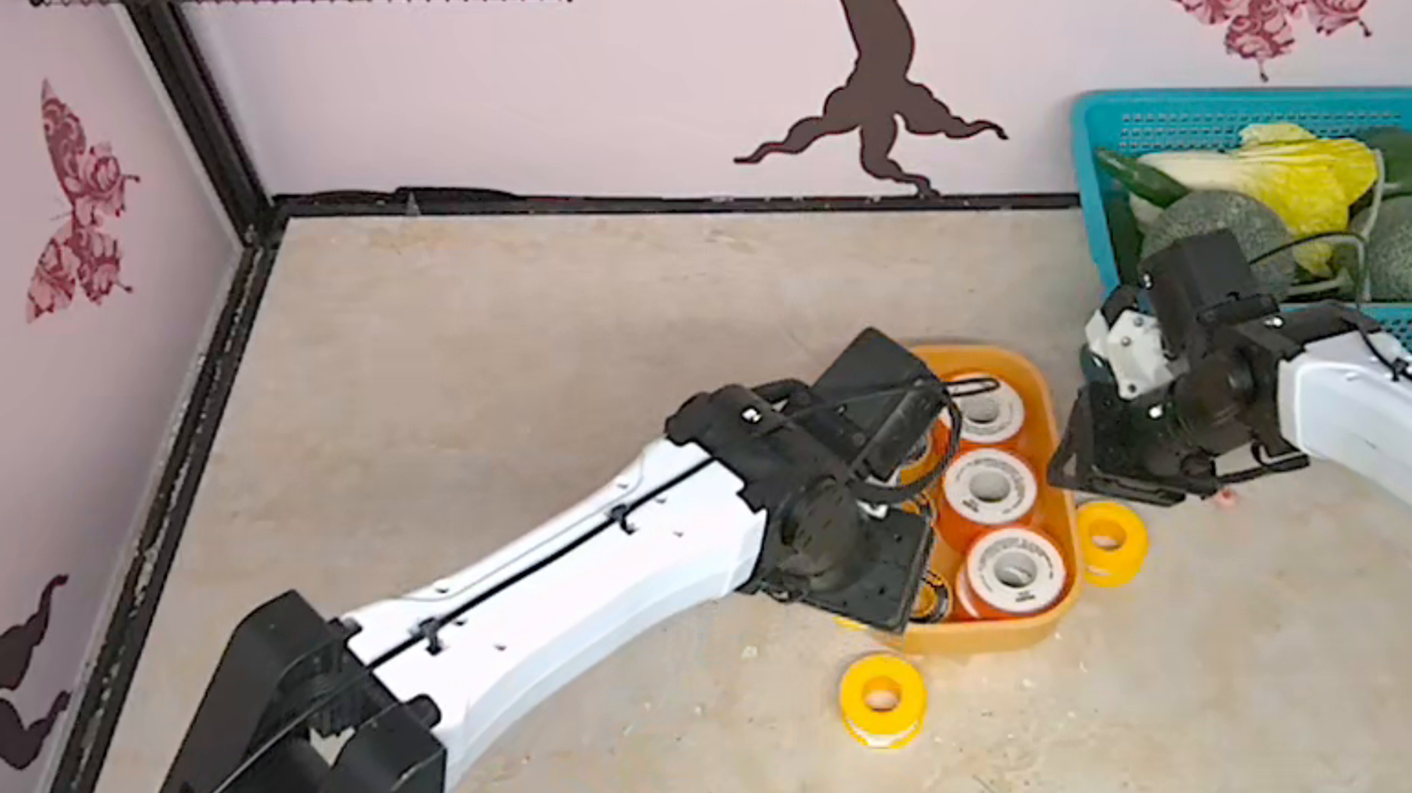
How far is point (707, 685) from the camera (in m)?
0.94
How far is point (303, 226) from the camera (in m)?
1.23
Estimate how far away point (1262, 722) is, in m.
0.92
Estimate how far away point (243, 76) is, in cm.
120.0
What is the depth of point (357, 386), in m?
1.12
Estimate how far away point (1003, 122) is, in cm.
123.8
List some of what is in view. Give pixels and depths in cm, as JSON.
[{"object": "teal plastic basket", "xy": [1146, 125], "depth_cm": 119.3}]
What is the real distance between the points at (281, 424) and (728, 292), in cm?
38.6
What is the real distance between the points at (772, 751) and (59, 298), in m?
0.62
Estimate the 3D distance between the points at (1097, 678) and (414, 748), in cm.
60.8
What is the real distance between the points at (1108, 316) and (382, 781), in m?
0.62
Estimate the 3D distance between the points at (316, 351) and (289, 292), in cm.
8.4
